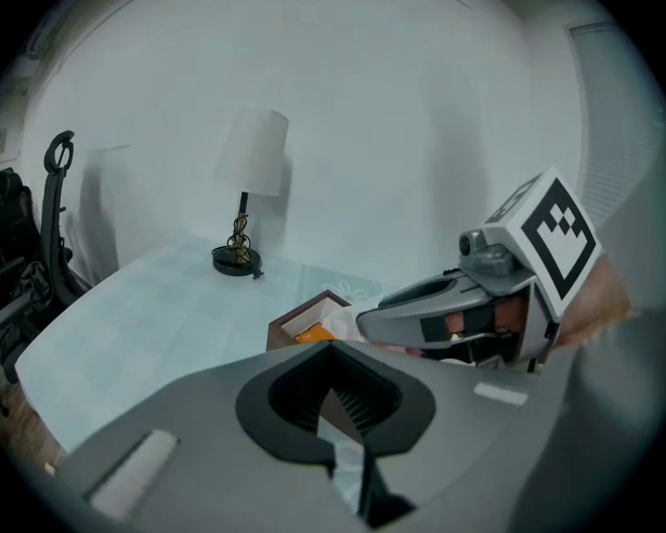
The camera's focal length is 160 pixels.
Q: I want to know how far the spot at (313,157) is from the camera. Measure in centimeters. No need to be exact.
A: The camera is 40 cm from the spot at (313,157).
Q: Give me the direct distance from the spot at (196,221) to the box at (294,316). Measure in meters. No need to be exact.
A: 0.52 m
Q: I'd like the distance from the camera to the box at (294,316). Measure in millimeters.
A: 208 mm or so.
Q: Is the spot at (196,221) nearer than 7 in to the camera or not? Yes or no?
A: No.
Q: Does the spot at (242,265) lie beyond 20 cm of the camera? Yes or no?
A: Yes.
